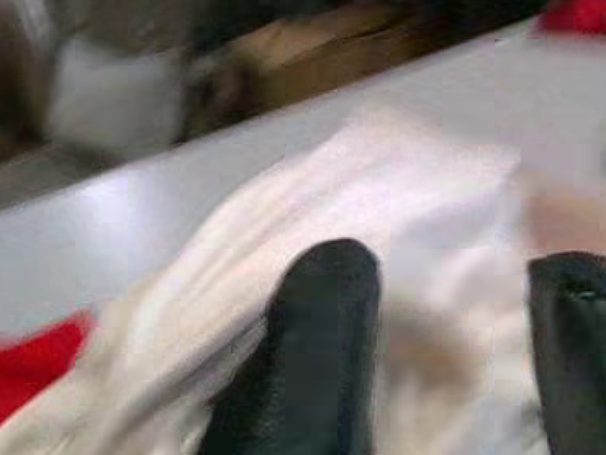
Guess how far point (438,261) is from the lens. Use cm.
30.5 centimeters

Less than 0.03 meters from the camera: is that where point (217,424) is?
No

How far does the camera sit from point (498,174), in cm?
35.9 centimeters

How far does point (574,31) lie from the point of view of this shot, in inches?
32.9 inches

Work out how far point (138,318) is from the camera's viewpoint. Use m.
0.318 meters

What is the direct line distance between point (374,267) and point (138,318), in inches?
9.6 inches

